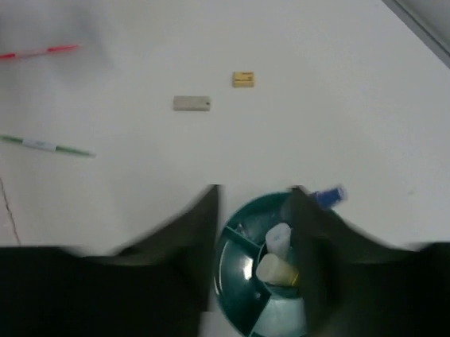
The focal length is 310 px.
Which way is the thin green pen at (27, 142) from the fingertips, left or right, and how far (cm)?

left 32.4 cm

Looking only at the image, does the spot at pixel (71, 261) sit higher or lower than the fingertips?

lower

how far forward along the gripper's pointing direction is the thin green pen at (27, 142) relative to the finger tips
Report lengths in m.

approx. 0.216 m

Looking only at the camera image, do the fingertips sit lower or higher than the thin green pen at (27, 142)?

lower

